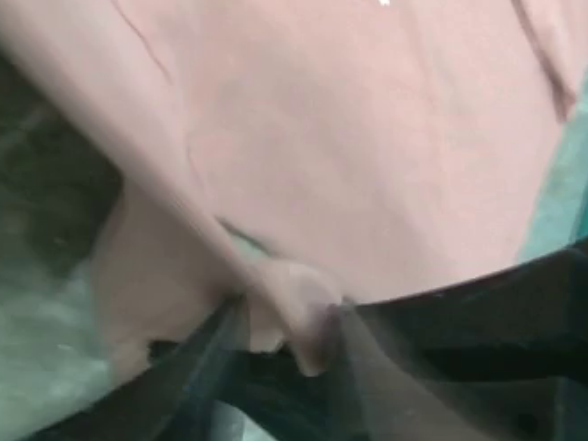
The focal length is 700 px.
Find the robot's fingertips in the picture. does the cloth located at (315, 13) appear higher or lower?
higher
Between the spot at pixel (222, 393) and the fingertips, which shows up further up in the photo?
the fingertips
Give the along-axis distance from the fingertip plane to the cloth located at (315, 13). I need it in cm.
about 23.2 cm
